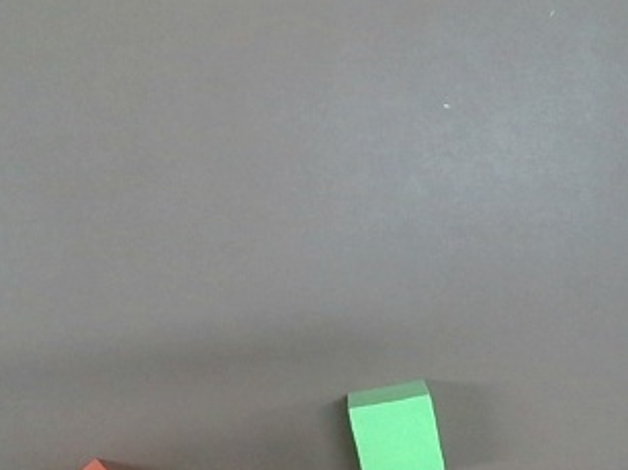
- How far is the lone green cube at pixel column 395, row 436 away from the spot at pixel column 271, row 66?
- 28.8 cm
- how far is the spot at pixel column 608, row 74 from the spot at pixel column 571, row 283 in real life
- 15.7 cm
- Is the gap between the camera and the lone green cube at pixel column 395, row 436 smaller than 30 cm? Write 1 for yes and 0 for no.
- 0
- How far from the spot at pixel column 301, row 58 is the spot at pixel column 133, row 332?
- 24.5 cm
- how far is it the spot at pixel column 373, row 117 to the spot at pixel column 162, row 450
- 30.7 cm
- please estimate depth for the spot at pixel column 301, row 58
- 60.9 cm
- Quick one: depth of the spot at pixel column 373, row 117?
- 60.5 cm
- From the camera, how far is the spot at pixel column 571, row 283?
- 59.5 cm
